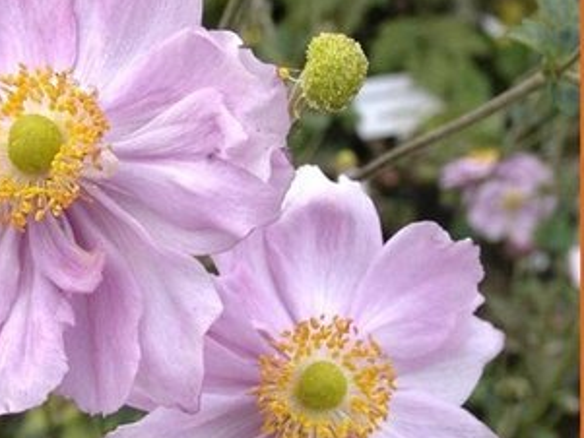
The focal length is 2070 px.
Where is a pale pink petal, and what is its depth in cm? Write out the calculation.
Position in the image: (162, 307)
Edges: (97, 190), (194, 407)
Apparent size = sqrt((194 - 97)**2 + (407 - 190)**2) = 238 px
Physical size ~ 3.1 cm
Depth = focal length * physical size / apparent size = 2070 * 3.1 / 238 = 27.0 cm
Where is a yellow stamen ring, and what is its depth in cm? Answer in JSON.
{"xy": [28, 144], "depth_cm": 27.4}
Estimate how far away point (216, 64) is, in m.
0.266
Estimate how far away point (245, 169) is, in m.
0.263
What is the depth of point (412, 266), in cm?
30.0
